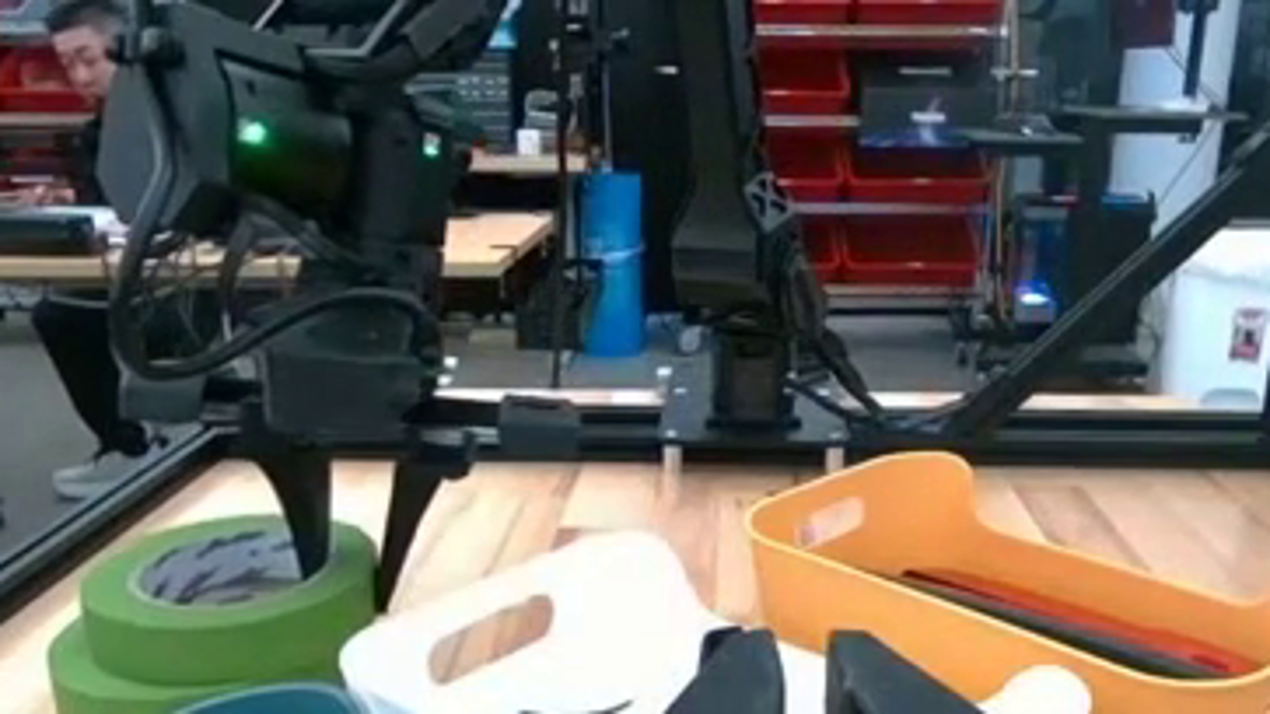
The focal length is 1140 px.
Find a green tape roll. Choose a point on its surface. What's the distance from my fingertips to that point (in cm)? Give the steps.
Where the fingertips would meet: pixel (811, 691), depth: about 11.0 cm
Green tape roll: pixel (201, 607), depth: about 44.5 cm
Forward = object depth - fingertip depth = 44.5 - 11.0 = 33.5 cm
Right of the fingertips: about -20.9 cm
Down from the fingertips: about 2.6 cm
Total distance = sqrt(forward^2 + right^2 + down^2) = sqrt(33.5^2 + (-20.9)^2 + 2.6^2) = 39.6 cm
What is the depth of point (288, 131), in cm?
39.7
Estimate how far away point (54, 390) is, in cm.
395.5
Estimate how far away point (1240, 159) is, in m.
0.698
